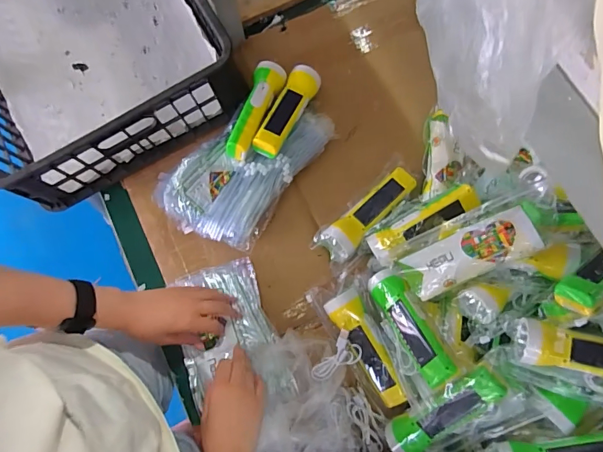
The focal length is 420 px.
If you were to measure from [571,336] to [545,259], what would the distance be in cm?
9.5

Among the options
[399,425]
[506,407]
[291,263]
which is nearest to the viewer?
[506,407]

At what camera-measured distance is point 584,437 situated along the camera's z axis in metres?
0.47

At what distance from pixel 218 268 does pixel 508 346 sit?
42.0cm

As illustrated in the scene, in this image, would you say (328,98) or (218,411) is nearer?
(218,411)

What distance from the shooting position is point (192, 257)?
0.67m

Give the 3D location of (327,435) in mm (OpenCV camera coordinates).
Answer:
(36, 288, 571)

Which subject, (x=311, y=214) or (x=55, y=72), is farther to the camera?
(x=55, y=72)

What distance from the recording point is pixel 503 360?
0.50 metres

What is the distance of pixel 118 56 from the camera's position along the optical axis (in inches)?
30.94

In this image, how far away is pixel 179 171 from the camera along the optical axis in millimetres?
640

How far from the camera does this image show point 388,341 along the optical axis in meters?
0.59

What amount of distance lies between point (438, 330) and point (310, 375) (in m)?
0.19

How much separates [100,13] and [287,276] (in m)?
0.63

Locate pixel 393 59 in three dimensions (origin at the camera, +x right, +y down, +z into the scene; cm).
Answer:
(16.3, -29.5, 73.6)

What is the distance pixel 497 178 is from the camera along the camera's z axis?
2.071 feet

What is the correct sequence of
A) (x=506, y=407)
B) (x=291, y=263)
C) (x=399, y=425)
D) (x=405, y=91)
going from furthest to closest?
(x=405, y=91) > (x=291, y=263) > (x=399, y=425) > (x=506, y=407)

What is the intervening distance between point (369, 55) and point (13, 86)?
2.134ft

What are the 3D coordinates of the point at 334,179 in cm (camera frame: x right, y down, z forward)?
(5.5, -7.8, 70.0)

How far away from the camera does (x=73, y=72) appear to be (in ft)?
2.51

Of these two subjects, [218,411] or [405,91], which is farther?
[405,91]

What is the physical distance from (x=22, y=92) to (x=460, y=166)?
776 millimetres

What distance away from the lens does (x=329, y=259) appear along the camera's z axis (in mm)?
645
